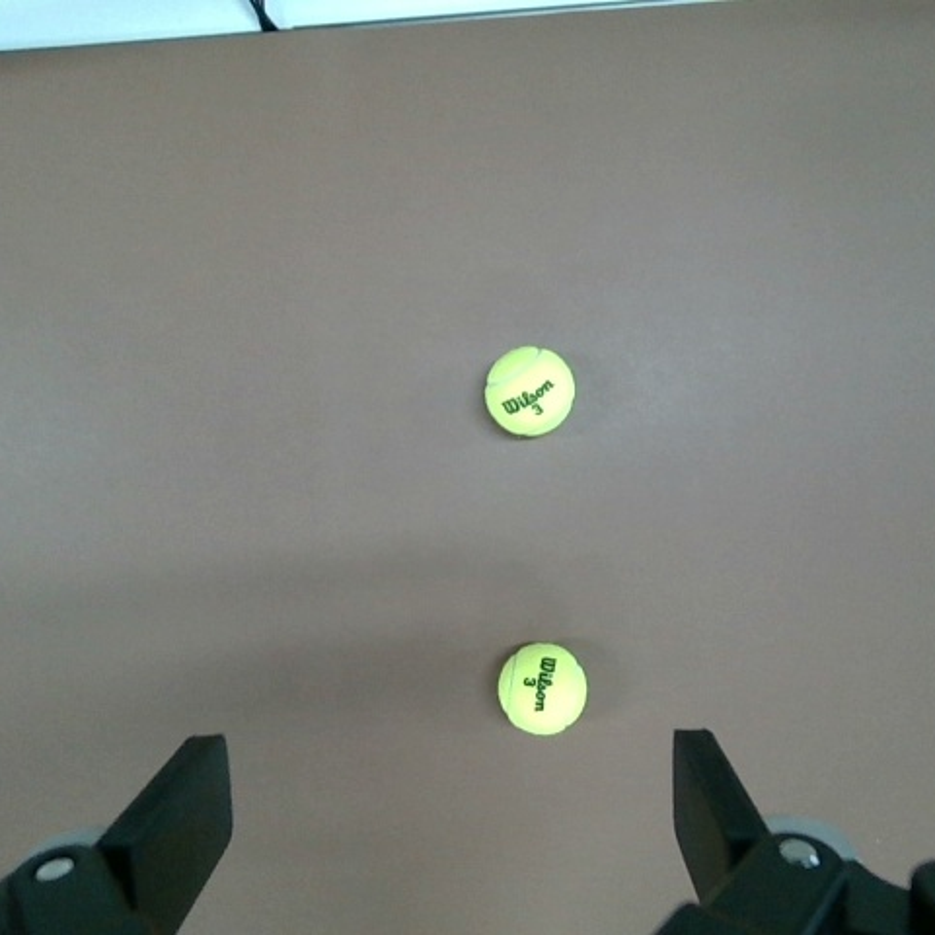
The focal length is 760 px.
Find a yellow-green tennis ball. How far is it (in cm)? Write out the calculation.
Pixel: (542, 686)
Opposite edges: (510, 657), (574, 721)
Apparent span = sqrt((574 - 510)^2 + (721 - 657)^2) = 91 px
Real span ≈ 6.6 cm
Distance from the camera = focal length * real span / apparent span = 760 * 6.6 / 91 = 55.1 cm
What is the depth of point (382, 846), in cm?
62.6
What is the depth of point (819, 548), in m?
0.617
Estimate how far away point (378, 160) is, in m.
0.611
